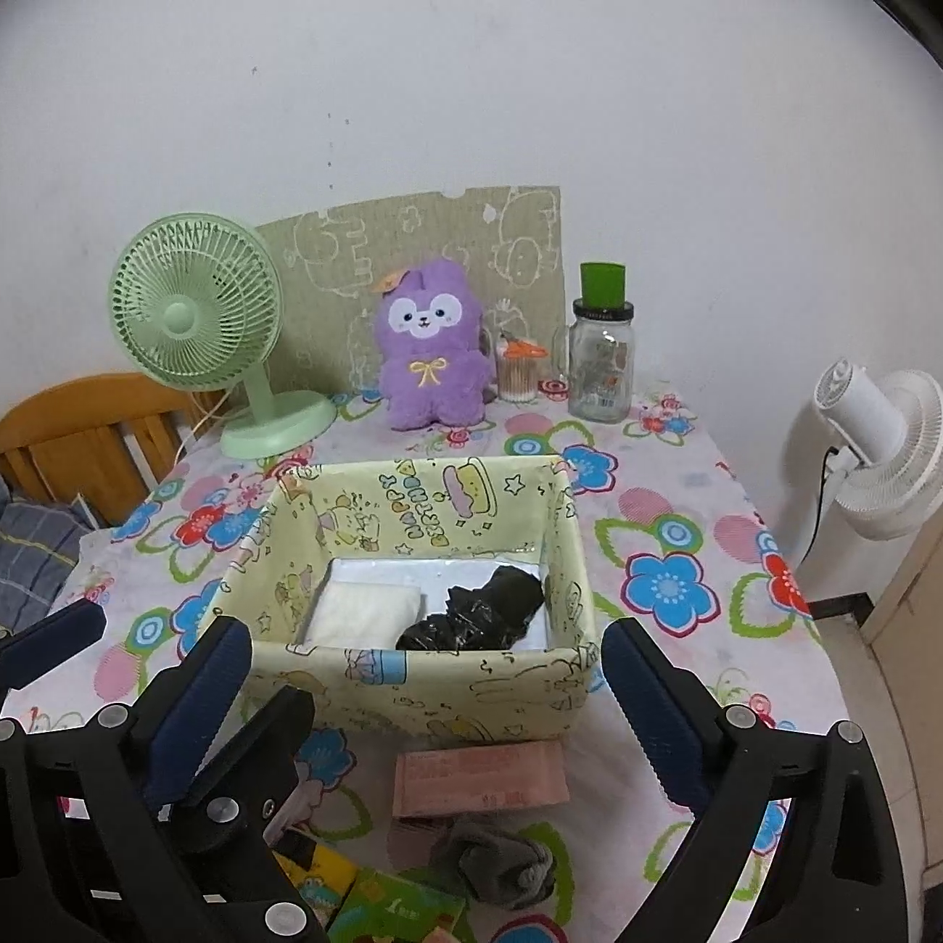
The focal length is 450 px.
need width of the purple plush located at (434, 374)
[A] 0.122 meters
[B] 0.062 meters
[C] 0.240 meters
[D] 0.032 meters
A
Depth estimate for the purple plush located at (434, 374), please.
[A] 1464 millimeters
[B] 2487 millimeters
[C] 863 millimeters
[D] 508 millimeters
D
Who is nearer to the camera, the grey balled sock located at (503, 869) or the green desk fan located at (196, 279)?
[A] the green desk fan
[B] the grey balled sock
B
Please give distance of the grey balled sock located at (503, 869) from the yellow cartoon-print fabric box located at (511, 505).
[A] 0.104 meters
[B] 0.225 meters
B
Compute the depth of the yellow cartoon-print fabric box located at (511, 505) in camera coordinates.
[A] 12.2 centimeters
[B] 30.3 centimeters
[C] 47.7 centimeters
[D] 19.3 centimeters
B
